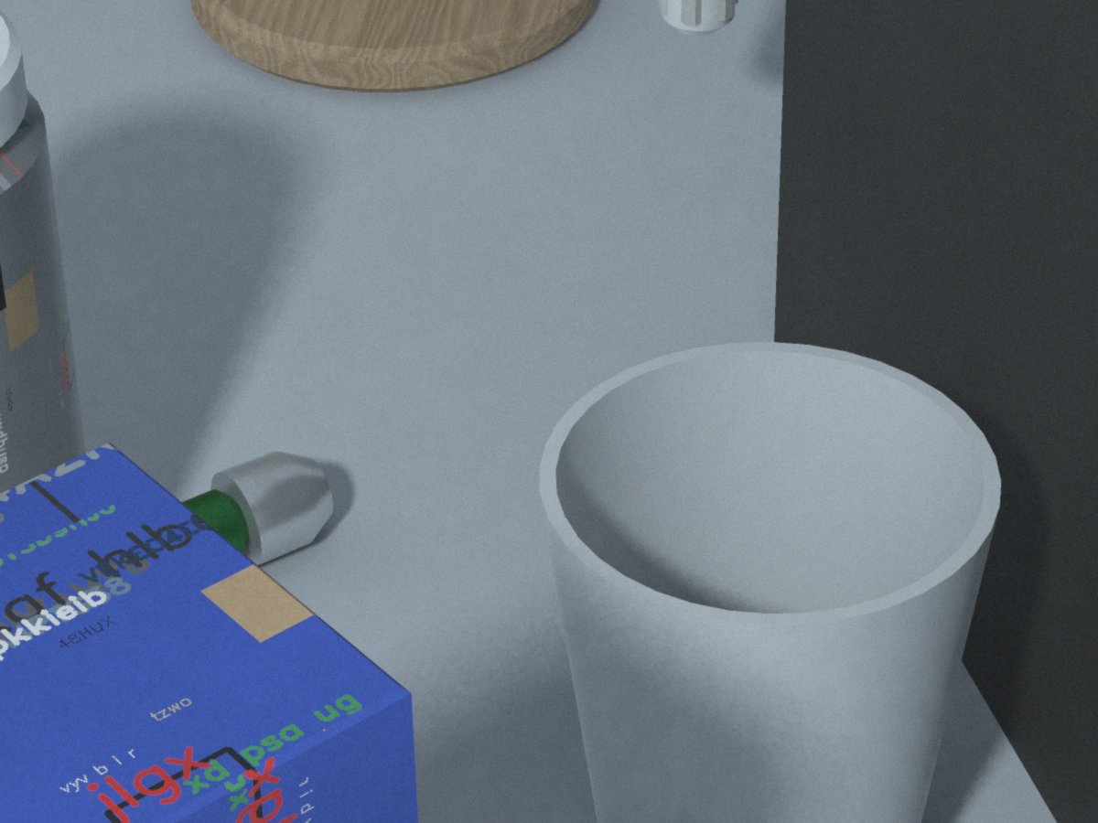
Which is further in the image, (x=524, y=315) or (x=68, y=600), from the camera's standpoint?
(x=524, y=315)

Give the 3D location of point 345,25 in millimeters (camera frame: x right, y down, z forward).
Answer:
(-56, -107, 897)

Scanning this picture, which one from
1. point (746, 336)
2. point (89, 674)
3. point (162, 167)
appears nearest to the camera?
point (89, 674)

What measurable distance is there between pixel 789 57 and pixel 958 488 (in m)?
0.174

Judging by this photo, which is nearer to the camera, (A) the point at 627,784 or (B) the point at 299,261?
(A) the point at 627,784

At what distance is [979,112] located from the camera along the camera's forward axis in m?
0.633

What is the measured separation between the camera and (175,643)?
363 millimetres

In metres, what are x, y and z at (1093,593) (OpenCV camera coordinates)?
(0.104, 0.035, 0.619)

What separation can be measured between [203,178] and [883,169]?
0.233 m

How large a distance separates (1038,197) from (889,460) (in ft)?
0.188

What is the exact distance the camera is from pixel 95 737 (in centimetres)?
35.1

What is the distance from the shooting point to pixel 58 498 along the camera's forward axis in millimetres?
384

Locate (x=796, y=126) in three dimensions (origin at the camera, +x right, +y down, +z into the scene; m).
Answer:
(0.057, -0.066, 0.749)

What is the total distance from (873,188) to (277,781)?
37.9 centimetres

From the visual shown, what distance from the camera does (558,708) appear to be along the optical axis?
691mm

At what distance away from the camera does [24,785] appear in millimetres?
345

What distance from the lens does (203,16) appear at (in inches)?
36.03

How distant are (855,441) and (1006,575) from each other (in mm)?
62

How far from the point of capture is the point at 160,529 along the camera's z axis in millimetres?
379

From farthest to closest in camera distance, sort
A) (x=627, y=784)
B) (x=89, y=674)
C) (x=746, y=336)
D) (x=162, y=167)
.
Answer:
(x=162, y=167) → (x=746, y=336) → (x=627, y=784) → (x=89, y=674)

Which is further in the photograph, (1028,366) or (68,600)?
(1028,366)

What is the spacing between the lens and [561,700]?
2.273 ft

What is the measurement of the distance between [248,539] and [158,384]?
0.078 metres
